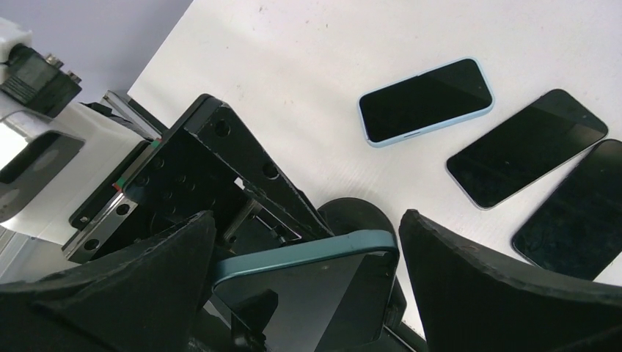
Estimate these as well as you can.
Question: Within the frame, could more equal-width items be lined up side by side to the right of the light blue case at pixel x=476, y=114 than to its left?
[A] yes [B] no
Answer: B

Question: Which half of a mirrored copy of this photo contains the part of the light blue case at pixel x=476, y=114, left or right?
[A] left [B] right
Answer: A

